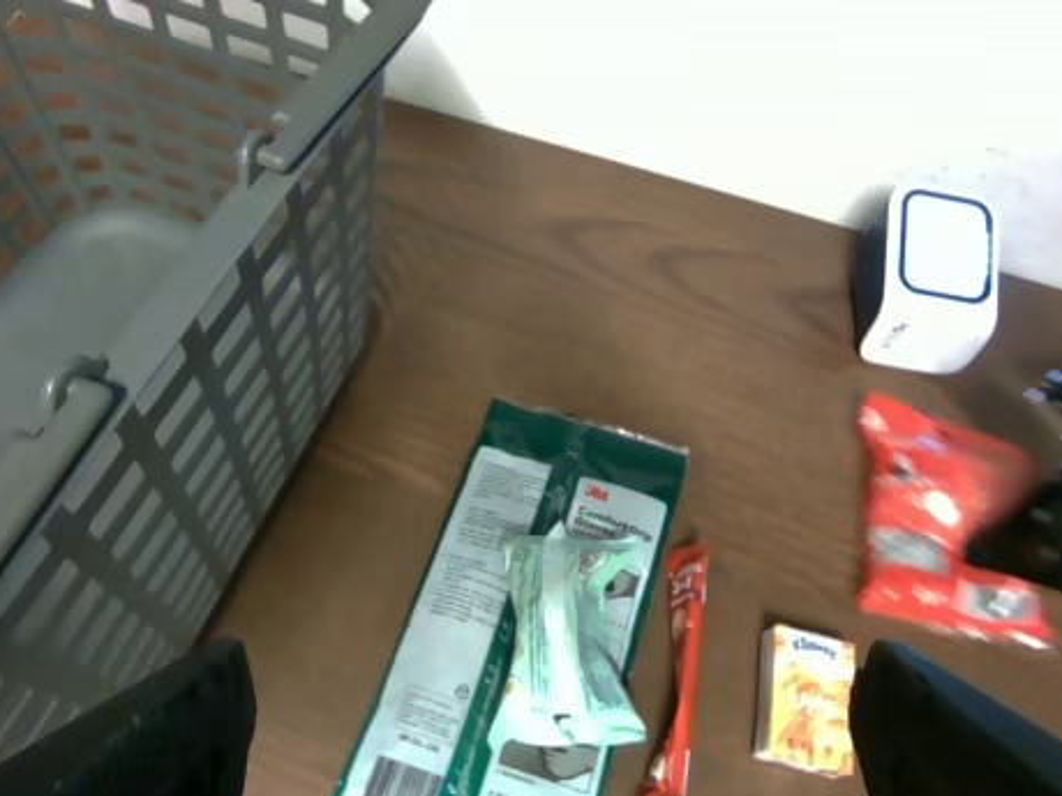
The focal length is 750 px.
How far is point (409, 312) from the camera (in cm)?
56.0
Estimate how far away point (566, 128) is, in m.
0.655
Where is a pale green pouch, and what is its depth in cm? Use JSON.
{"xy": [566, 700], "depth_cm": 39.0}
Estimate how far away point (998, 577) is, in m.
0.499
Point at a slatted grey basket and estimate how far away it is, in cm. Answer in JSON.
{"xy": [93, 160], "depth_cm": 49.9}
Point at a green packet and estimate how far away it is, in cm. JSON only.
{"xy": [571, 471], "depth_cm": 49.6}
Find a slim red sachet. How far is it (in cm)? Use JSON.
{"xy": [663, 787], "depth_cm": 40.0}
